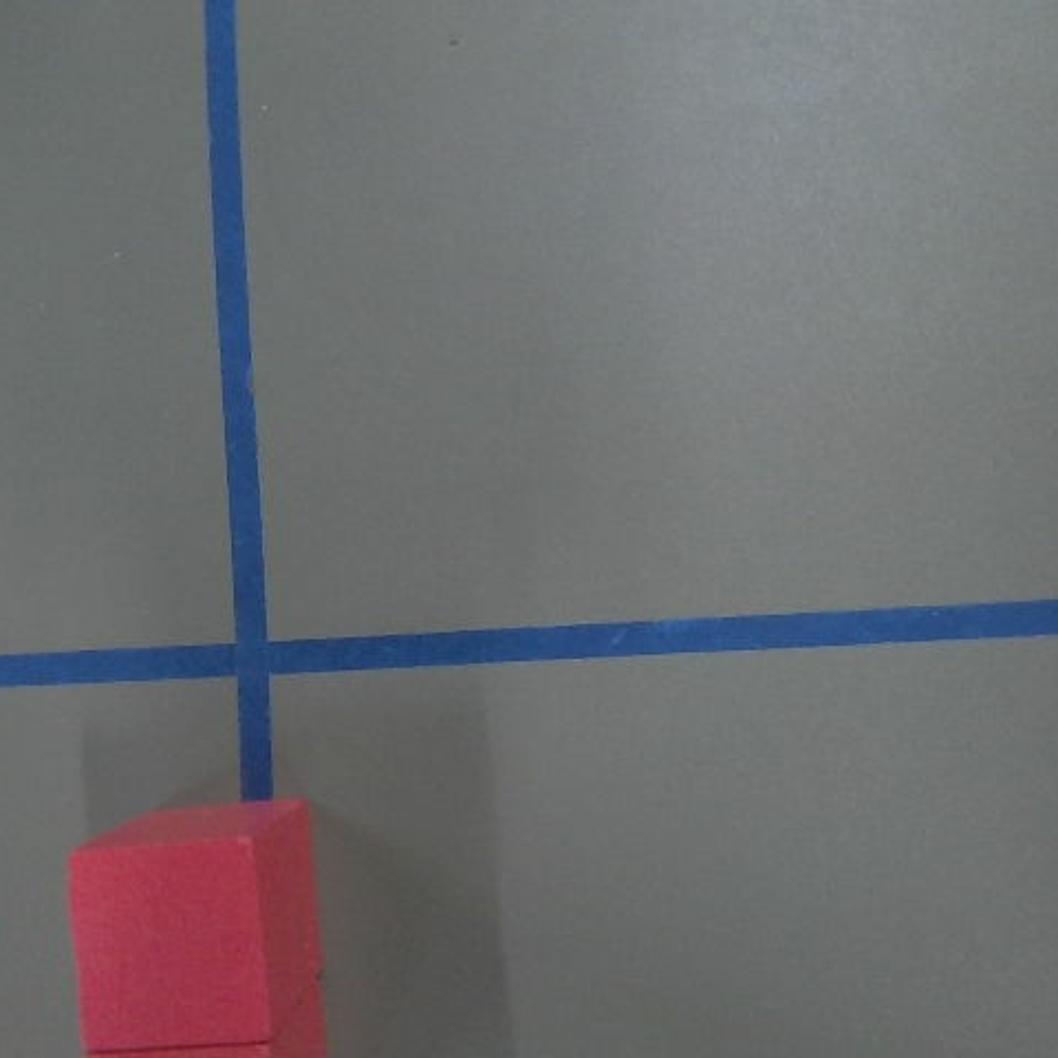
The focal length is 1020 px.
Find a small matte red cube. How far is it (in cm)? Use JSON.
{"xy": [195, 926], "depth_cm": 25.4}
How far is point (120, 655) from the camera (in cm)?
31.4
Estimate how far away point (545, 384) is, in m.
0.306
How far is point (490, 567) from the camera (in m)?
0.304
